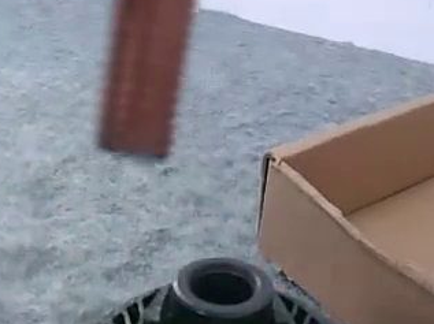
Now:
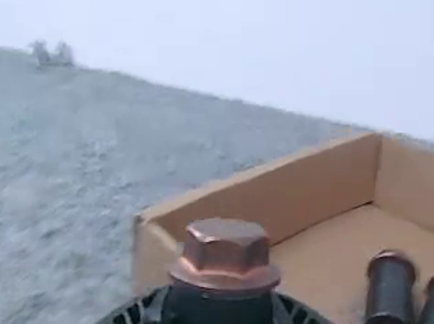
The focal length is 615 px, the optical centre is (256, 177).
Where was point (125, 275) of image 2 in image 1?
[244, 216]
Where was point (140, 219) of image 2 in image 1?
[270, 158]
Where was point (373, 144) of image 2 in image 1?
out of view
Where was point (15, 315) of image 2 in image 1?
[141, 248]
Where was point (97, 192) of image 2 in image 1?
[210, 132]
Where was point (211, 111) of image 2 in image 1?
[317, 55]
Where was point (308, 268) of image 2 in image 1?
out of view
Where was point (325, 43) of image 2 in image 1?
out of view
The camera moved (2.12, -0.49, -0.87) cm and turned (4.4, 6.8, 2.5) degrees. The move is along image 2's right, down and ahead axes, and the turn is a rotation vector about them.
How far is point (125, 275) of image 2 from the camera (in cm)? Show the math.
Match in image 1: (244, 216)
Lens distortion: small
Without the rotation = (244, 216) rotated by (-4.4, -6.8, -2.5) degrees = (173, 266)
Shift in x = 173 - 125 = 48 px
Pixels from centre = 173 - 256 = -83 px
Depth = (focal length * move right - pixels from centre * move ahead) / shift = (615 * 2.12 - (-83) * (-0.87)) / 48 = (1303.8 - 72.21) / 48 = 1231.59 / 48 = 25.7 cm
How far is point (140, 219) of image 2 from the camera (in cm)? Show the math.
Match in image 1: (270, 158)
Lens distortion: small
Without the rotation = (270, 158) rotated by (-4.4, -6.8, -2.5) degrees = (197, 206)
Shift in x = 197 - 140 = 57 px
Pixels from centre = 197 - 256 = -59 px
Depth = (focal length * move right - pixels from centre * move ahead) / shift = (615 * 2.12 - (-59) * (-0.87)) / 57 = (1303.8 - 51.33) / 57 = 1252.47 / 57 = 22.0 cm
